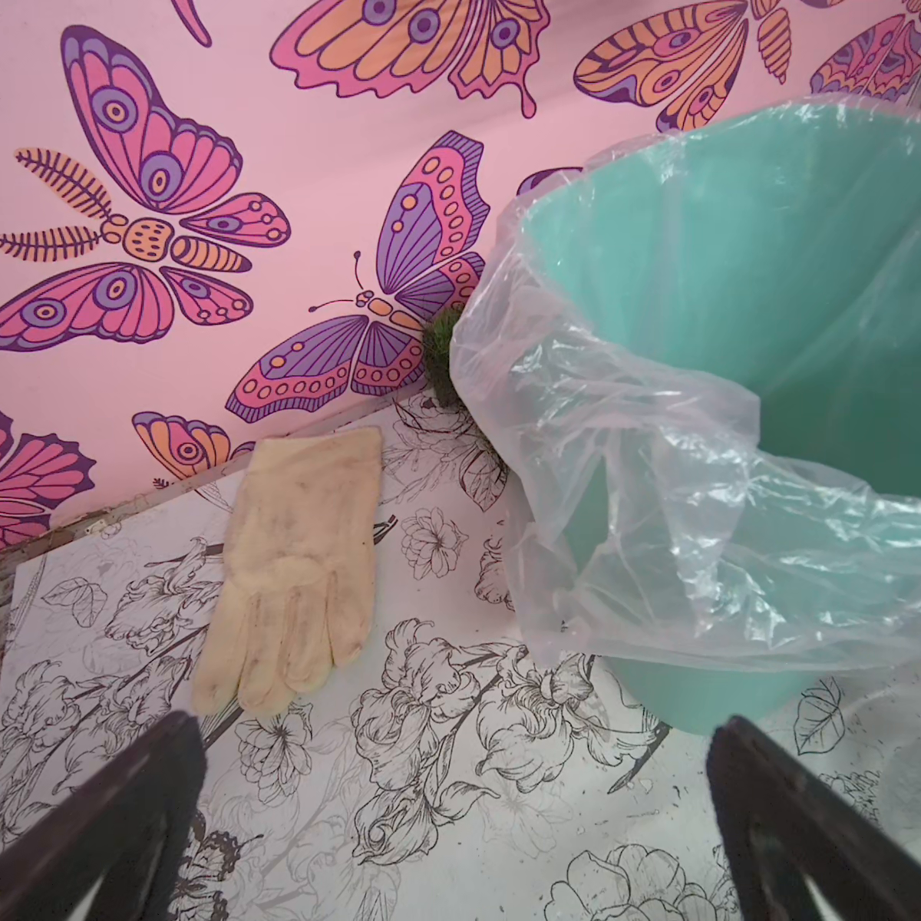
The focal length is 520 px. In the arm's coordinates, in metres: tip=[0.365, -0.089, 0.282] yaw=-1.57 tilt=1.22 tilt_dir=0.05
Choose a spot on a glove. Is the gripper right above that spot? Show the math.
Glove: at (295, 575)
Going straight down, the gripper lands at: (521, 893)
Offset right in the picture ≈ -0.168 m
Offset up in the picture ≈ 0.194 m
Picture right, in the arm's axes = (cos(yaw), sin(yaw)) = (cos(-1.57), sin(-1.57)) = (0.001, -1.000)
Picture up, in the arm's axes = (-sin(yaw), cos(yaw)) = (1.000, 0.001)
Move = offset right × picture right + offset up × picture up = -0.168 × (0.001, -1.000) + 0.194 × (1.000, 0.001) = (0.194, 0.168) m
Target = tip + move = (0.365, -0.089) + (0.194, 0.168) = (0.559, 0.079) m
Length of the move = √(0.194² + 0.168²) = 0.257 m
Lined up (within 0.02 m)? 0.257 ≥ 0.02, so no
